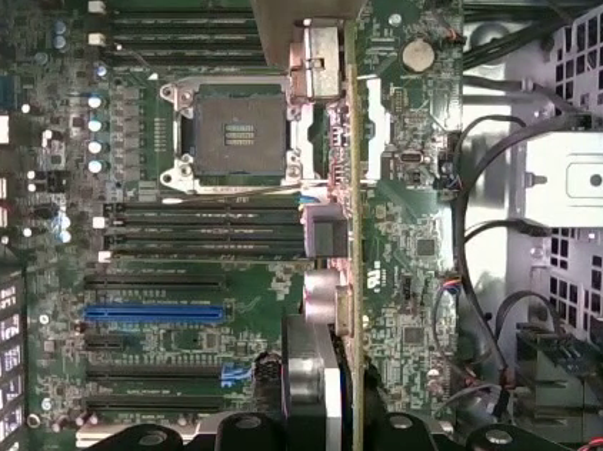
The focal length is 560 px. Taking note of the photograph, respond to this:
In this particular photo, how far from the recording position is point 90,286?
363 millimetres

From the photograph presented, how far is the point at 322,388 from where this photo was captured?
0.115 meters

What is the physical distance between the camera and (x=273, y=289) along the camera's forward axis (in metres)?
0.369

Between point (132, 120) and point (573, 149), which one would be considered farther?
point (132, 120)

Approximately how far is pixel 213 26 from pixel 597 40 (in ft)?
0.748

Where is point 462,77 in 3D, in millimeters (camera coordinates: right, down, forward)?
(104, -96, 364)

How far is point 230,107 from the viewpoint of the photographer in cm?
35.8

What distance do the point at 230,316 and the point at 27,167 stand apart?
0.163 metres

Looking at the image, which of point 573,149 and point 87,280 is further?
point 87,280

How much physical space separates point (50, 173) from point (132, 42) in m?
0.099

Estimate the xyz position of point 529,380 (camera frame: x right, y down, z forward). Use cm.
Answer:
(12.4, 8.4, 31.0)

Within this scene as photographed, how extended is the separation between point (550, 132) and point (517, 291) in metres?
0.114

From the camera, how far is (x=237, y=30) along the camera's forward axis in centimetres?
35.4

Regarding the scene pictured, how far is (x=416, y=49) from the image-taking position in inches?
13.90

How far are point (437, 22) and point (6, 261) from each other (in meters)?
0.317

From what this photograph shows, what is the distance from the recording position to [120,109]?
0.358m

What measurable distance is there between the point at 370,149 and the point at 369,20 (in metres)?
0.096

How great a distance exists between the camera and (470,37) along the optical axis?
371mm

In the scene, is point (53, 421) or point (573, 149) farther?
point (53, 421)

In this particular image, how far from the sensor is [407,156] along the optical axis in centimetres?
35.2

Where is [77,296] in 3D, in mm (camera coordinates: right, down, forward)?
(-148, 47, 369)
